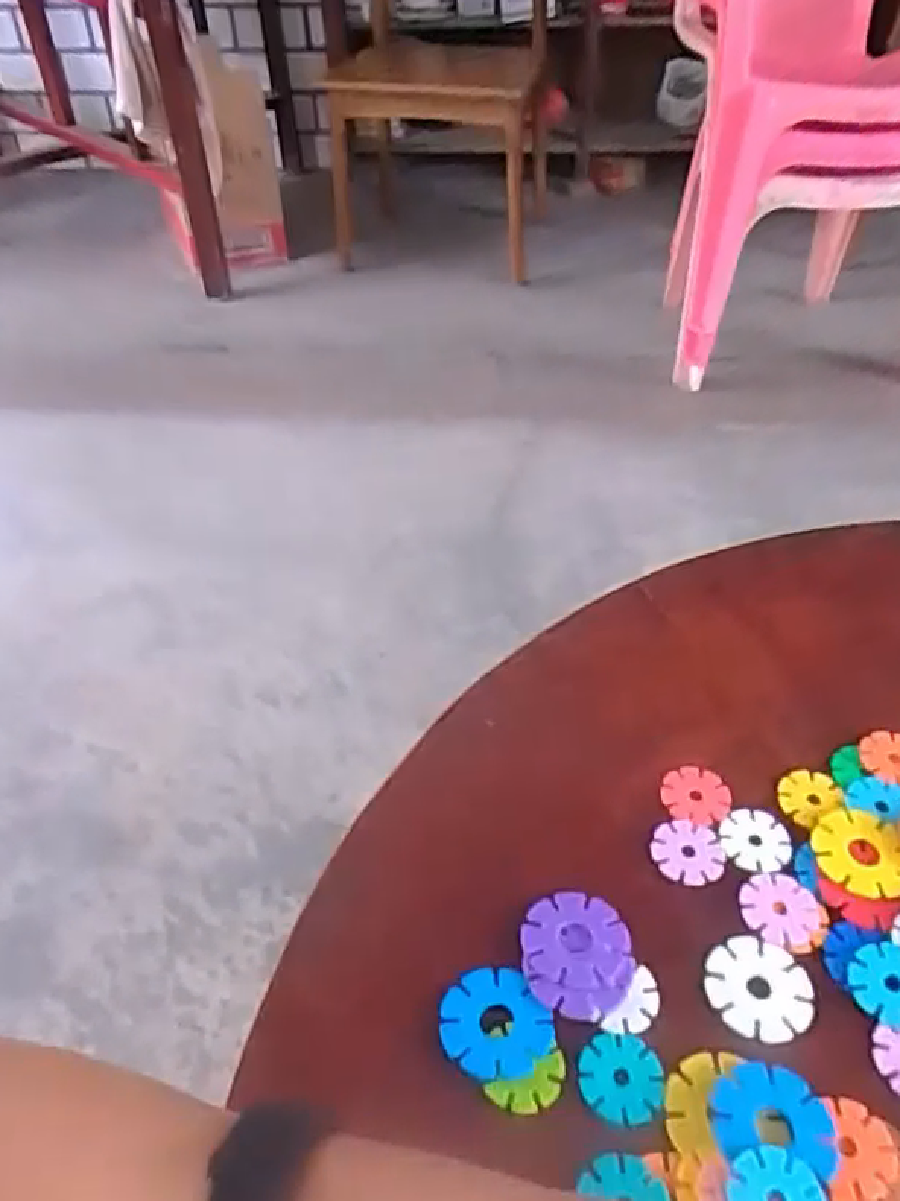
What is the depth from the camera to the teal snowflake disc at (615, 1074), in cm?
33.6
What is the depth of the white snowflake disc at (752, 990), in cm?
36.3
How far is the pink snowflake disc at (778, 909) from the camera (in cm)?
38.6
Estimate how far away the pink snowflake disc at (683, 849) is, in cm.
40.9
